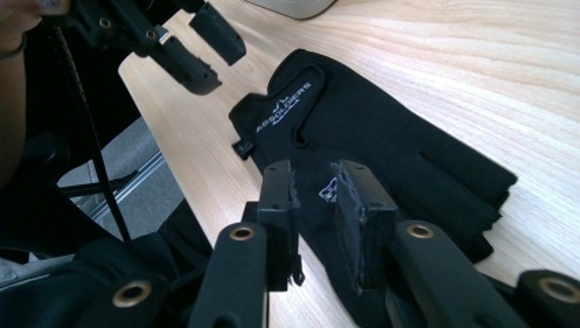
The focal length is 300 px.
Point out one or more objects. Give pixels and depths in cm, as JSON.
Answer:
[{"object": "glove", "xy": [383, 130], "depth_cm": 17.8}]

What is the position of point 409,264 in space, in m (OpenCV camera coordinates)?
(0.026, 0.022, 0.063)

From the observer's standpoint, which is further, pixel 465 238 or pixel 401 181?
pixel 401 181

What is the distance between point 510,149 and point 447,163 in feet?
0.15

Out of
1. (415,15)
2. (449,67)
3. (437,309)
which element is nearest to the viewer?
(437,309)

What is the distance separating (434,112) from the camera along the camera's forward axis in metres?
0.20

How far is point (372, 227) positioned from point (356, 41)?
0.23 metres

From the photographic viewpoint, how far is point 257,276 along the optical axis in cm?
5.5

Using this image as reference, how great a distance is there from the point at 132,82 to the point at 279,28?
0.752ft

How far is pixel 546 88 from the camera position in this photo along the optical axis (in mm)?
177

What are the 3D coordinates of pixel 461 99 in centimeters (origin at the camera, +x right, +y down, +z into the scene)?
(11.4, -4.3, 19.5)

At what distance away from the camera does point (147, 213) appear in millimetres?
1256

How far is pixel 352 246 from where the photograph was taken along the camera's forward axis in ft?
0.28

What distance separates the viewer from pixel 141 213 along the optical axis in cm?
126.7

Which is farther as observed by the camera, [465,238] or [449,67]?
[449,67]

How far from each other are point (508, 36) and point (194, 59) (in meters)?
0.21

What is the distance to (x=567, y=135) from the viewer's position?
15.9 centimetres

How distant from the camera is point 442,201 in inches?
5.80
